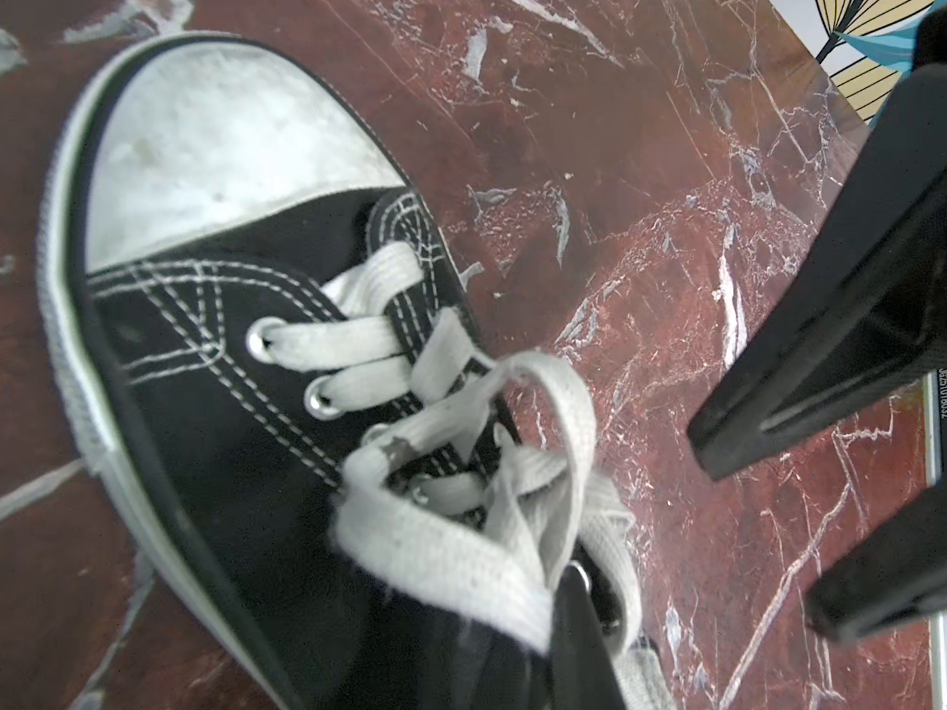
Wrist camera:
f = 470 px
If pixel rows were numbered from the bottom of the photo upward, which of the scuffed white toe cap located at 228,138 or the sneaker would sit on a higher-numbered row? the scuffed white toe cap
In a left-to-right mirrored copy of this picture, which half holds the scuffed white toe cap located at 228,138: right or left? right
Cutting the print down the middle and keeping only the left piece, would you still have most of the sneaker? yes
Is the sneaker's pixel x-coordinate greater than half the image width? no
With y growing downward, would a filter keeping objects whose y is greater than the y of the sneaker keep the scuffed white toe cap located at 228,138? no
